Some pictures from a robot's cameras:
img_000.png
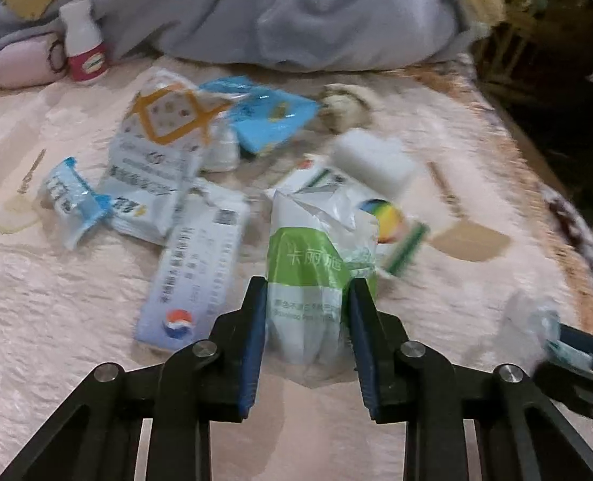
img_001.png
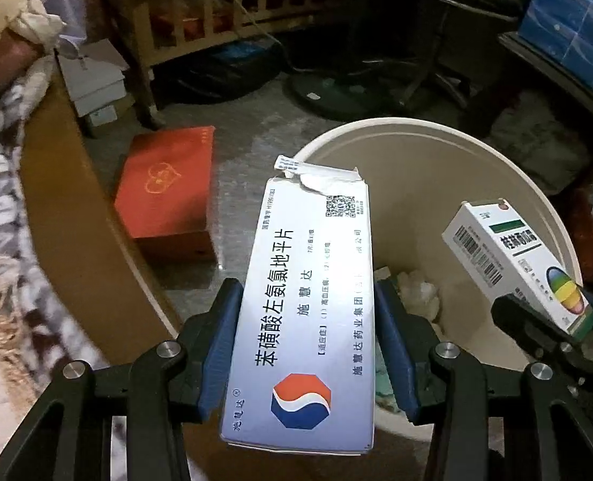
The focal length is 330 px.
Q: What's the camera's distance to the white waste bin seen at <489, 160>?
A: Approximately 10.7 inches.
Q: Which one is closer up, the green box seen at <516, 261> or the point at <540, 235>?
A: The green box seen at <516, 261>.
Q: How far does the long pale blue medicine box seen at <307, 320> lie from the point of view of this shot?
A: Approximately 4.2 inches.
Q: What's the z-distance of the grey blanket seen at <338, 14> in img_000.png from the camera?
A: Approximately 9.6 inches.
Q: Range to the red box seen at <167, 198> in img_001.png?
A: Approximately 25.3 inches.
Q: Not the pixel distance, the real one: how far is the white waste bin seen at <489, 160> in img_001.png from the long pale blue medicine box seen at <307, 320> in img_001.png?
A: Approximately 10.4 inches.
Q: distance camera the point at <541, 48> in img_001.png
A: Approximately 20.1 inches.
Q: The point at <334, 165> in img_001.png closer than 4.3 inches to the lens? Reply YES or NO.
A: NO.
